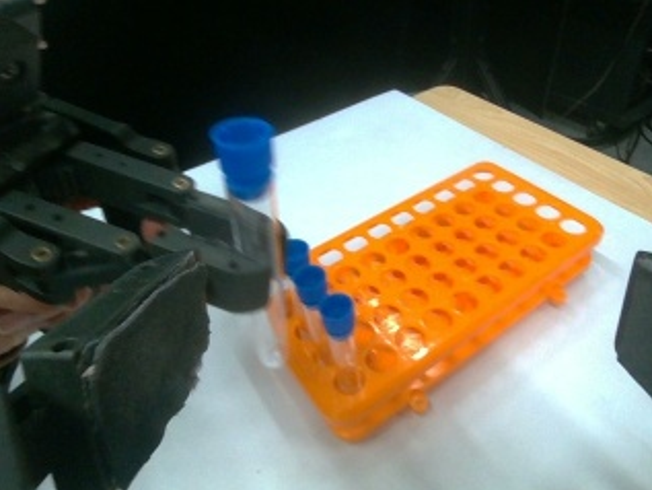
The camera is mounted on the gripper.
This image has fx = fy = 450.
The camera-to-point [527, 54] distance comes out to 1.427 metres.
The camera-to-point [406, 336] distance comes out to 0.275 metres.
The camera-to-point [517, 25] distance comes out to 1.395 metres.
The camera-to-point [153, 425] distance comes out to 0.074 metres.
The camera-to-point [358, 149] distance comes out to 0.517 metres.
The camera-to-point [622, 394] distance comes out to 0.268 metres.
